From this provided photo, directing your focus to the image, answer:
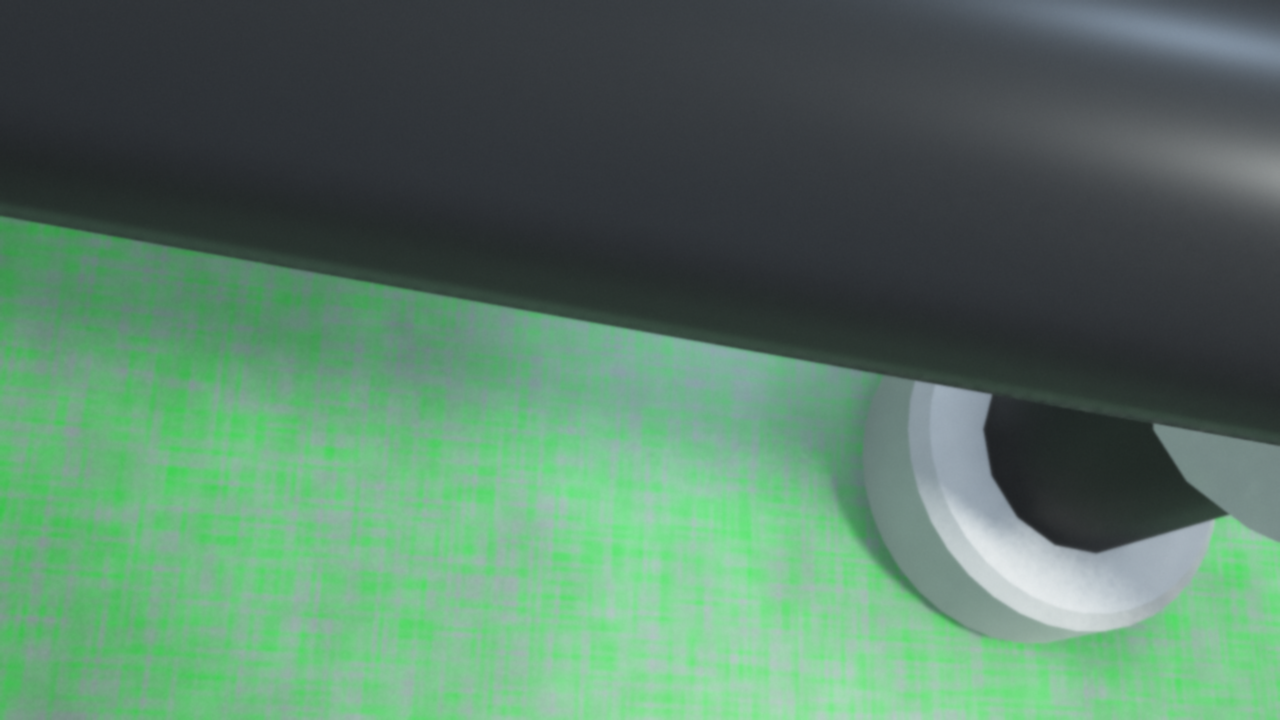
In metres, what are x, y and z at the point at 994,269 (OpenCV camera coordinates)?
(0.035, -0.009, 0.134)

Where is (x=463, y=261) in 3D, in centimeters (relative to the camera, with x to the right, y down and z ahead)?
(-1.8, -1.0, 13.7)

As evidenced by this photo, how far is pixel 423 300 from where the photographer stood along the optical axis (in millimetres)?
358

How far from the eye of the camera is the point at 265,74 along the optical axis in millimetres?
122

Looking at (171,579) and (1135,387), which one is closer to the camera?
(1135,387)

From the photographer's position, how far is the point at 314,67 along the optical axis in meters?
0.12

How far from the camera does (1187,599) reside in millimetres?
399

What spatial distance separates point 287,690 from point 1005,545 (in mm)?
180

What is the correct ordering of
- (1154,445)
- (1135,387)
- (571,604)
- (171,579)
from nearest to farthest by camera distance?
(1135,387)
(1154,445)
(171,579)
(571,604)

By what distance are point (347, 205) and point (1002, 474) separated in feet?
0.82

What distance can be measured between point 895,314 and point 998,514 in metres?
0.22

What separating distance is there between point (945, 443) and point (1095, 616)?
5.8cm

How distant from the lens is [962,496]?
1.139ft

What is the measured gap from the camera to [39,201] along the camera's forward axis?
0.13 metres

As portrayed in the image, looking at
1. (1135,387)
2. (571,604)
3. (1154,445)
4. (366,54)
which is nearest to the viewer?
(366,54)

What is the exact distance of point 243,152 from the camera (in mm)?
126

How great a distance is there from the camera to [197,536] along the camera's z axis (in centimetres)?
32.4

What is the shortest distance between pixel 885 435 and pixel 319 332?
151 millimetres

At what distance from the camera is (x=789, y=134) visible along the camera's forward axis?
127 millimetres

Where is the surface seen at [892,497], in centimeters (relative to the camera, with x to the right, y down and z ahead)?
(6.7, 3.6, 36.1)

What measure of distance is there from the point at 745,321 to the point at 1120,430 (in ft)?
0.62
